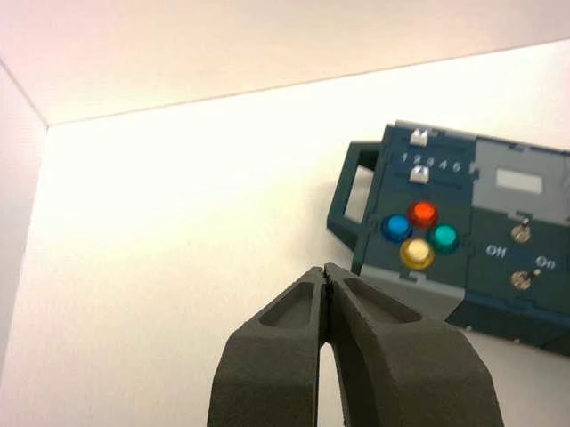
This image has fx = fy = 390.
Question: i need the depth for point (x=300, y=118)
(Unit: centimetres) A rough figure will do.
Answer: 61 cm

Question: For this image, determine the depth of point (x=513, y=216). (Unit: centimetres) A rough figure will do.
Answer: 40 cm

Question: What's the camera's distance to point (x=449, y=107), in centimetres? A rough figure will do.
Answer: 61 cm

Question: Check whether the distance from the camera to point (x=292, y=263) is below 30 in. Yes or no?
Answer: yes

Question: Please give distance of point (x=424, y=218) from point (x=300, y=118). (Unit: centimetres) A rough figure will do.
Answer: 30 cm

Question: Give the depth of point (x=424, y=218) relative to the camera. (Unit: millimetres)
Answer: 392 mm

